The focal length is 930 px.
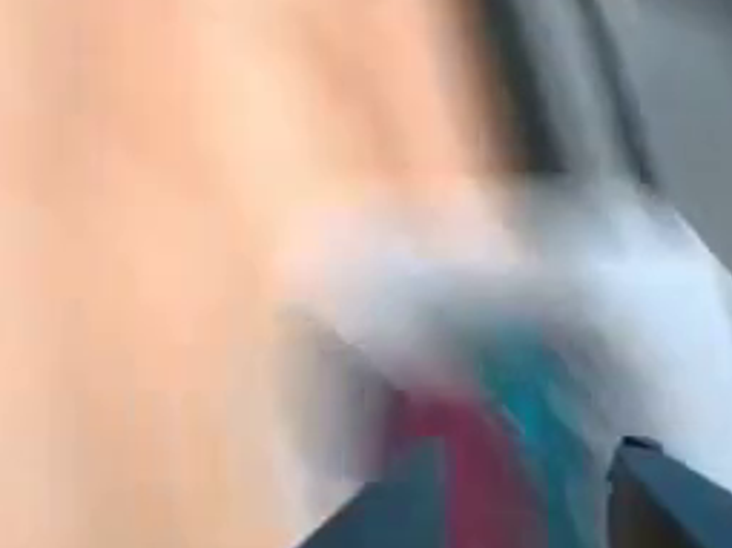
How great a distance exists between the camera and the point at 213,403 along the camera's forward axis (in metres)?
0.277

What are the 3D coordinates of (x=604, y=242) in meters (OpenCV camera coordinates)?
(0.076, -0.010, 0.292)

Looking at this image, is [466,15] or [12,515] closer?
[12,515]

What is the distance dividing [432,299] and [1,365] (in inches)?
4.80

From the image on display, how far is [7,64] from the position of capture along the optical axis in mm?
283

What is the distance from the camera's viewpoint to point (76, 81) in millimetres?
292

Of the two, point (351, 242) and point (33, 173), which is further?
point (351, 242)

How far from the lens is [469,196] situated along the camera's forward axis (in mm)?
350

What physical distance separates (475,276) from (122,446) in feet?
0.372

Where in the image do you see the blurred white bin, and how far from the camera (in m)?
(687, 339), 0.272 m

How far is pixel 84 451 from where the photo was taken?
25.7 cm

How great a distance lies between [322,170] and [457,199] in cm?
5.5

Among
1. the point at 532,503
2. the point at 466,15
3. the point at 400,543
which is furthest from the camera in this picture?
the point at 466,15

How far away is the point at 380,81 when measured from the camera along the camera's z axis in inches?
13.71

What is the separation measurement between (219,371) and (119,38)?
11.0cm

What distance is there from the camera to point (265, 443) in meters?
0.281

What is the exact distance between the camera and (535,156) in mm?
356

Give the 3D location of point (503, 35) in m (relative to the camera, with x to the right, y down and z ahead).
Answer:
(0.055, -0.093, 0.368)
